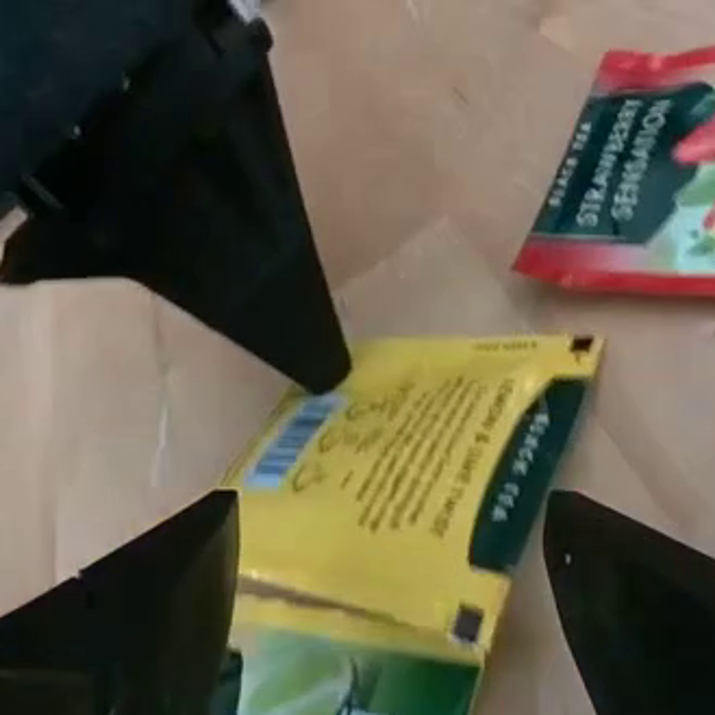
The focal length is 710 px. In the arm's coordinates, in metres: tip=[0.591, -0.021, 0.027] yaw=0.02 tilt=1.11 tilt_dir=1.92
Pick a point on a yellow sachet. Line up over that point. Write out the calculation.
Yellow sachet: at (420, 470)
Where the gripper would land: (456, 563)
Error right in the image ≈ -0.005 m
Error up in the image ≈ 0.020 m
Image right, in the arm's axes = (cos(yaw), sin(yaw)) = (cos(0.02), sin(0.02)) = (1.000, 0.020)
Image up, in the arm's axes = (-sin(yaw), cos(yaw)) = (-0.020, 1.000)
Move = error right × image right + error up × image up = -0.005 × (1.000, 0.020) + 0.020 × (-0.020, 1.000) = (-0.005, 0.020) m
Goal = tip + move = (0.591, -0.021) + (-0.005, 0.020) = (0.586, -0.001) m
Distance to move = √((-0.005)² + 0.020²) = 0.021 m
Lined up to begin with (within 0.02 m)? 0.021 ≥ 0.02, so no
